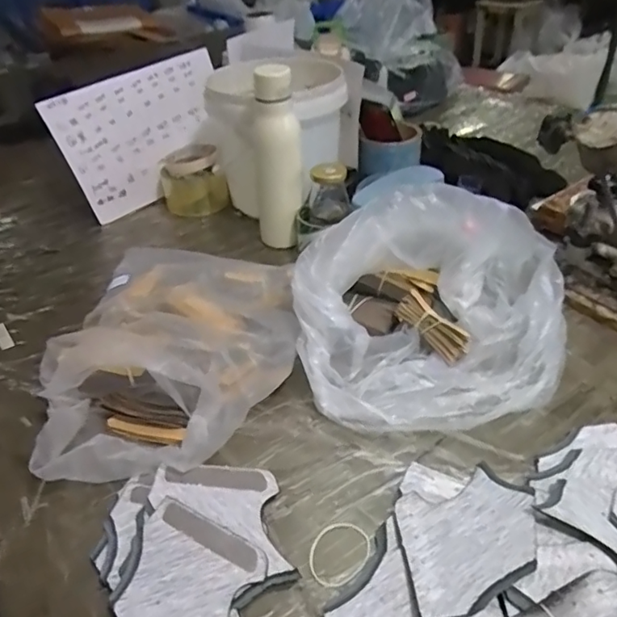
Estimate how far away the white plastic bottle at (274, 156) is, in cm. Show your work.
Opposite edges: (275, 63), (280, 249)
Real size ≈ 25.6 cm
Apparent size = √((280 - 275)² + (249 - 63)²) = 186 px
Focal length ≈ 550 px
Distance = focal length · real size / apparent size = 550 · 25.6 / 186 = 75.7 cm
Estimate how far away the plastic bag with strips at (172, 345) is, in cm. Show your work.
Opposite edges: (40, 364), (294, 364)
Real size ≈ 27.3 cm
Apparent size = 294 - 40 = 254 px
Distance = focal length · real size / apparent size = 550 · 27.3 / 254 = 59.1 cm
